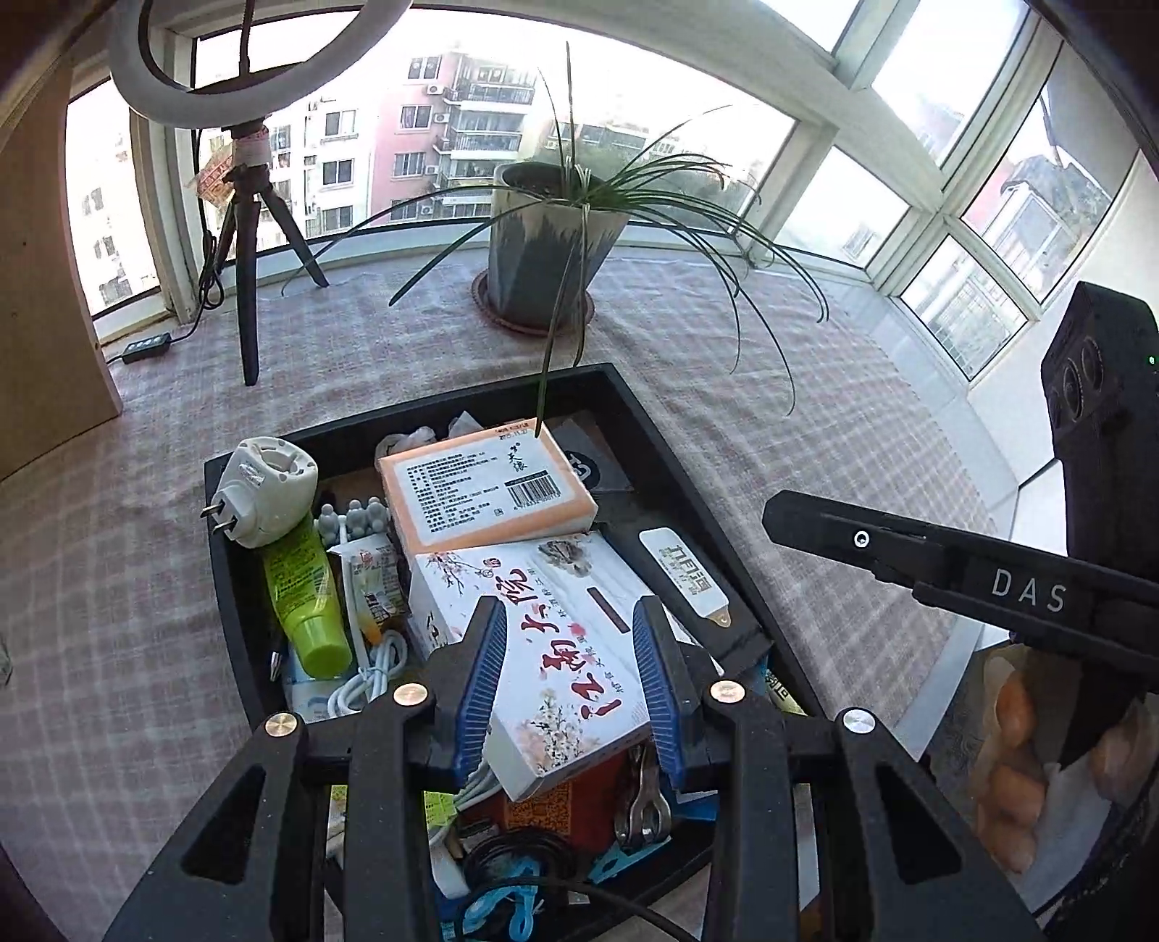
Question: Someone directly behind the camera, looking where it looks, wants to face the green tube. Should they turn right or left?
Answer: left

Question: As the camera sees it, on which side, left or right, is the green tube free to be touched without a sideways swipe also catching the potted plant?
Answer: left

